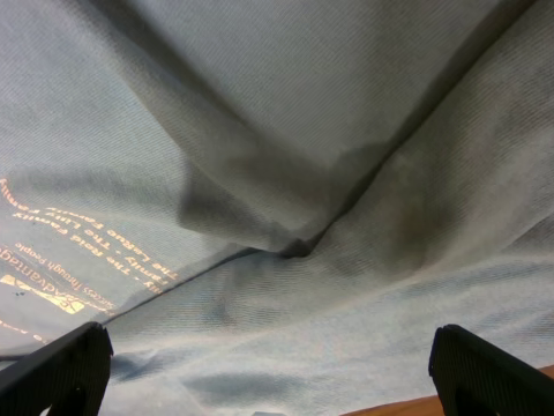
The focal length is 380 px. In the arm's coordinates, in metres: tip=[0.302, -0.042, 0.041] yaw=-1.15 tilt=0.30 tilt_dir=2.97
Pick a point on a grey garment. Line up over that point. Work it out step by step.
Grey garment: pixel (354, 161)
Spot straight below the gripper: (289, 243)
Offset right in the image ≈ 0.018 m
Offset up in the image ≈ 0.026 m
Image right, in the arm's axes = (cos(yaw), sin(yaw)) = (cos(-1.15), sin(-1.15)) = (0.408, -0.913)
Image up, in the arm's axes = (-sin(yaw), cos(yaw)) = (0.913, 0.408)
Move = offset right * image right + offset up * image up = 0.018 * (0.408, -0.913) + 0.026 * (0.913, 0.408) = (0.031, -0.006) m
New position = tip + move = (0.302, -0.042) + (0.031, -0.006) = (0.333, -0.048) m
Length of the move = sqrt(0.031^2 + (-0.006)^2) = 0.032 m
Already lined up (within 0.02 m)? 0.032 >= 0.02, so no
